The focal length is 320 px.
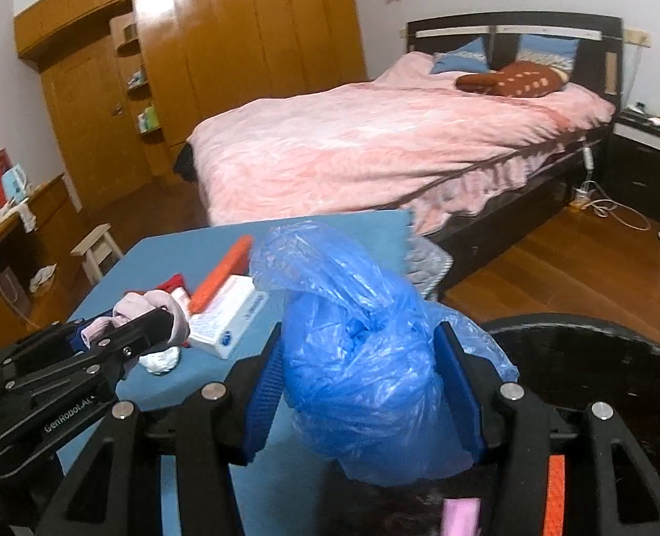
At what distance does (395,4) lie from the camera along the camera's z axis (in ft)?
7.234

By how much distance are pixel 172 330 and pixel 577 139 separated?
1554mm

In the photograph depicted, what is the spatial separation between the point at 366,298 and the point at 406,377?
0.100 feet

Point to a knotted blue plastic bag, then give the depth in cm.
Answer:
[362,369], 9.4 cm

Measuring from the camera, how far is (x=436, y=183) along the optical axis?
79.2 centimetres

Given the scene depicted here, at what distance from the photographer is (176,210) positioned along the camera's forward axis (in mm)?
2254

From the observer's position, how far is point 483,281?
0.997 m

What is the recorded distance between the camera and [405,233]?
0.446 meters

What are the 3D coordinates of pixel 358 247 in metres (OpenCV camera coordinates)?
(0.011, -0.008, 0.127)

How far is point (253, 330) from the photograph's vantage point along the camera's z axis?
35.4cm

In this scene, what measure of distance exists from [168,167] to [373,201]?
114.49 inches

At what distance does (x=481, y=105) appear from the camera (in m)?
0.990

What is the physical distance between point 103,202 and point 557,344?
3.984 metres

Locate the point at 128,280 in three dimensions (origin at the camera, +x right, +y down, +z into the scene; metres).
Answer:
(-0.378, 0.027, 0.516)

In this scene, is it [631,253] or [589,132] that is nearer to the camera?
[631,253]

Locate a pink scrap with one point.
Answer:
[459,522]

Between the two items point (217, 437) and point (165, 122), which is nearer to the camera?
point (217, 437)

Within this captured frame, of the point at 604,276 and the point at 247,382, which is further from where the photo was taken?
the point at 604,276

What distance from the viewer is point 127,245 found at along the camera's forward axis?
6.413 feet
